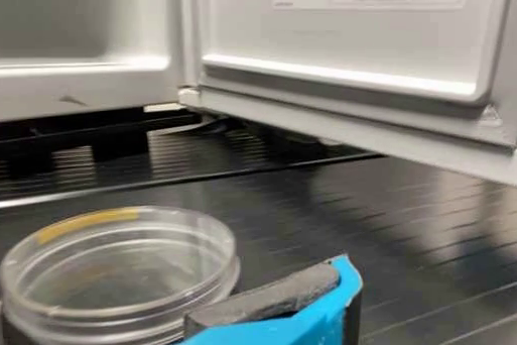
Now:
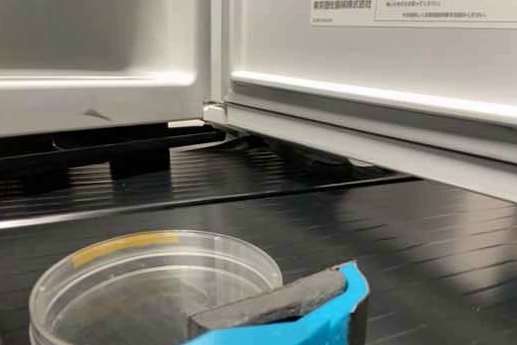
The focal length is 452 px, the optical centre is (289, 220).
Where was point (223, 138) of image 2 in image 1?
[199, 121]
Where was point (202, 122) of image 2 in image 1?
[178, 106]
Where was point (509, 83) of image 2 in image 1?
[449, 61]
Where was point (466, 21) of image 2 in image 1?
[410, 4]
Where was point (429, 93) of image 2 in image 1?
[381, 72]
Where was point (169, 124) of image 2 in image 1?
[146, 108]
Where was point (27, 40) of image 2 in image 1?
[7, 30]
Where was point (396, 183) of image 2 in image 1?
[365, 159]
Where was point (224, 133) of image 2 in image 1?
[200, 116]
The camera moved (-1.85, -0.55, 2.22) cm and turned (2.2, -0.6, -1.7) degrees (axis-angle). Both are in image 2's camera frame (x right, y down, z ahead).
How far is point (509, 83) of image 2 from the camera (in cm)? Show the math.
Same point in image 1: (449, 61)
Lens distortion: small
Without the rotation = (449, 61) rotated by (-2.2, 0.6, 1.7) degrees = (457, 85)
Parallax in x = 457 - 509 = -52 px
Pixels from centre = 457 - 289 = 168 px
Depth = (focal length × move right - pixels from centre × move ahead) / parallax = (452 × (-1.85) - 168 × 2.22) / (-52) = (-836.2 - 372.96) / (-52) = -1209.16 / (-52) = 23.3 cm
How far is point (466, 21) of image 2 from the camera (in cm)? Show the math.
Same point in image 1: (410, 4)
Lens distortion: small
Without the rotation = (410, 4) rotated by (-2.2, 0.6, 1.7) degrees = (419, 28)
Parallax in x = 419 - 466 = -47 px
Pixels from centre = 419 - 289 = 130 px
Depth = (focal length × move right - pixels from centre × move ahead) / parallax = (452 × (-1.85) - 130 × 2.22) / (-47) = (-836.2 - 288.6) / (-47) = -1124.8 / (-47) = 23.9 cm
